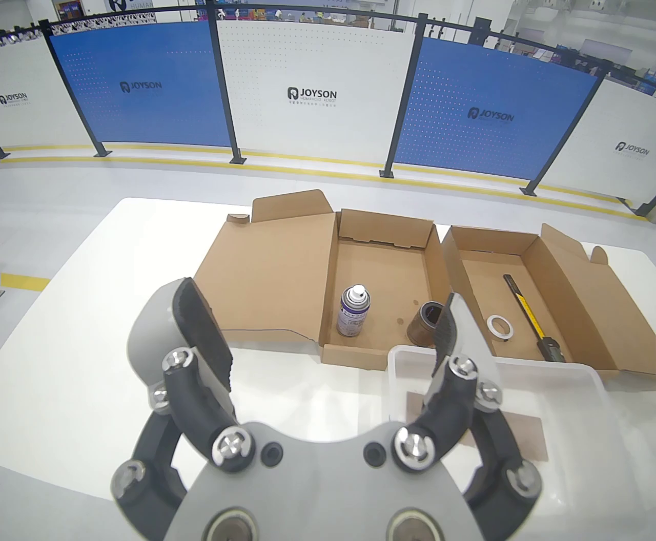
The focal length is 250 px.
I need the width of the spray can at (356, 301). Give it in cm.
It measures about 4.0 centimeters.
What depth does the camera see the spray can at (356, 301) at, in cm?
It's roughly 35.0 centimeters from the lens.
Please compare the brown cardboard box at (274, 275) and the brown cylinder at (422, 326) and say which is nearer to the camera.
the brown cylinder
